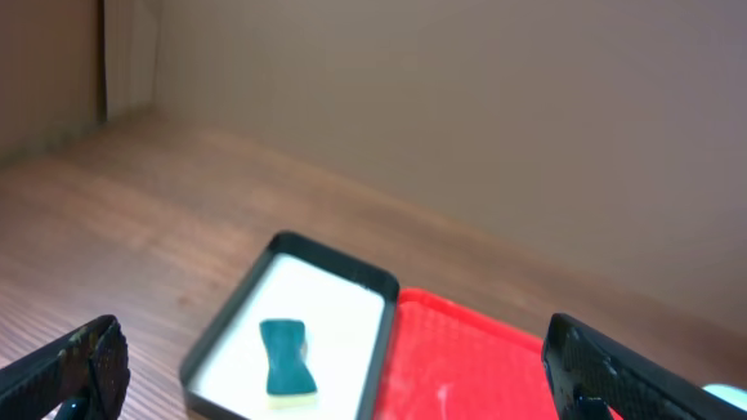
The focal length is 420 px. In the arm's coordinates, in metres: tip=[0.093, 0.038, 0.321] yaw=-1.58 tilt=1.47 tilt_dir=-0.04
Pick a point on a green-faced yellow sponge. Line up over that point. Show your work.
Green-faced yellow sponge: at (290, 381)
Spot straight below the gripper: below the image
Gap right in the image ≈ 0.043 m
Gap up in the image ≈ 0.188 m
Image right, in the arm's axes = (cos(yaw), sin(yaw)) = (cos(-1.58), sin(-1.58)) = (-0.009, -1.000)
Image up, in the arm's axes = (-sin(yaw), cos(yaw)) = (1.000, -0.009)
Move = gap right × image right + gap up × image up = 0.043 × (-0.009, -1.000) + 0.188 × (1.000, -0.009) = (0.188, -0.045) m
Target = tip + move = (0.093, 0.038) + (0.188, -0.045) = (0.281, -0.007) m
Length of the move = √(0.188² + (-0.045)²) = 0.193 m
Already lined up (within 0.02 m)? 0.193 ≥ 0.02, so no
